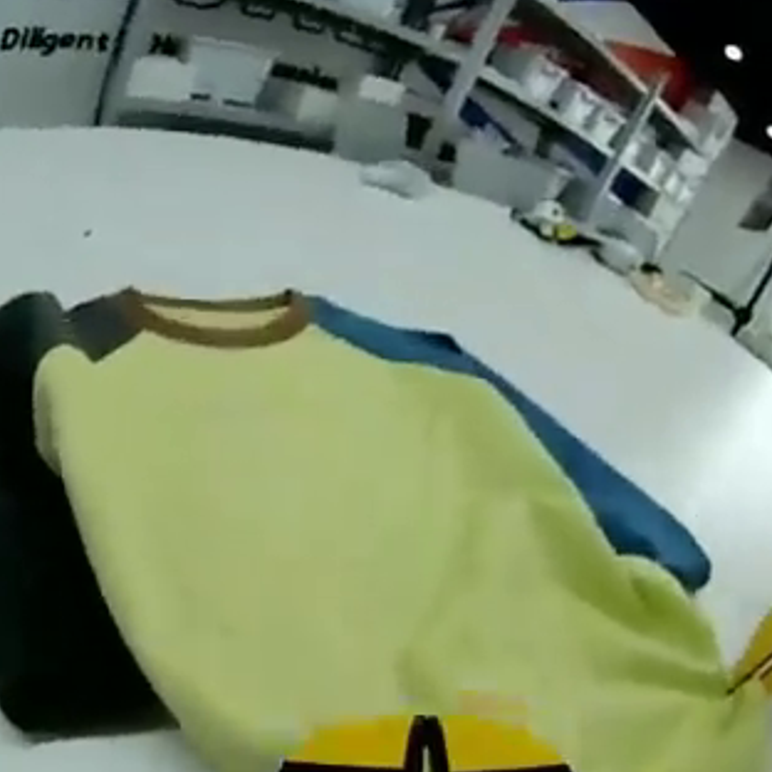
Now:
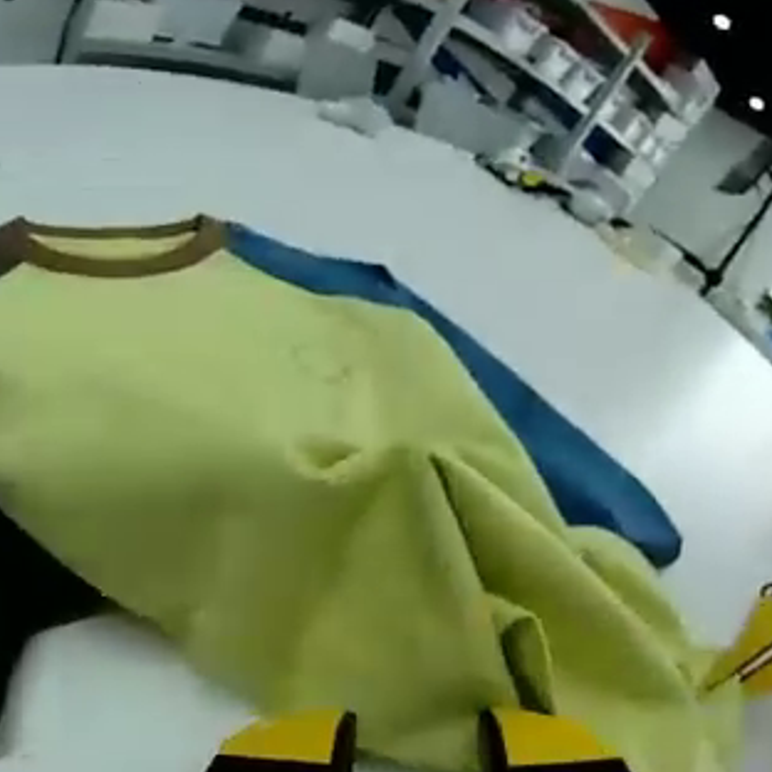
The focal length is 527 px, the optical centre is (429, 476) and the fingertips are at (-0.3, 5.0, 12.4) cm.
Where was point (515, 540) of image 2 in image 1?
[573, 578]
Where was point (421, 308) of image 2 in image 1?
[484, 372]
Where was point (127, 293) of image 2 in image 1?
[237, 361]
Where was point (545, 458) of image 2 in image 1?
[596, 502]
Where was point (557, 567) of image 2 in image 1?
[607, 598]
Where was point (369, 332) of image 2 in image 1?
[443, 397]
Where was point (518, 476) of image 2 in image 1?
[576, 513]
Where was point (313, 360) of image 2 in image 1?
[397, 423]
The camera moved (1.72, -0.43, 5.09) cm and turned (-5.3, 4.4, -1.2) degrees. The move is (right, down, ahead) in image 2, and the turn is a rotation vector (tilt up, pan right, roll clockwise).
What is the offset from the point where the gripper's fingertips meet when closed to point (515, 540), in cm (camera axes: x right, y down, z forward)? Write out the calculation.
Same point in image 1: (573, 578)
Lens distortion: too large to triangulate
Depth ≈ 14.2 cm
Right of the camera = (x − centre x) × depth ÷ focal length = (515 − 429) × 14.2 ÷ 527 = 2.3 cm
Down from the camera = (y − centre y) × depth ÷ focal length = (540 − 476) × 14.2 ÷ 527 = 1.7 cm
Offset = (right, down, depth) − fingertips = (2.3, 1.7, 14.2) − (-0.3, 5.0, 12.4) = (2.6, -3.3, 1.8) cm
Between the fingers? no
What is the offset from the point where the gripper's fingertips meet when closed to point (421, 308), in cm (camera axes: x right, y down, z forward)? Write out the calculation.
Same point in image 1: (484, 372)
Lens distortion: small
Corrected for the turn = (484, 372) rotated by (5.3, -4.4, 1.2) degrees = (447, 322)
Disparity in x = 447 − 421 = 26 px
Pixels from centre = 447 − 429 = 18 px
Depth = (focal length × move right − pixels from centre × move ahead) ÷ disparity = (527 × 1.72 − 18 × 5.09) ÷ 26 = (906.44 − 91.62) ÷ 26 = 814.82 ÷ 26 = 31.3 cm
Right of the camera ≈ -0.4 cm
Down from the camera ≈ -10.4 cm
Offset = (right, down, depth) − fingertips = (-0.4, -10.4, 31.3) − (-0.3, 5.0, 12.4) = (-0.1, -15.4, 18.9) cm
Between the fingers? no
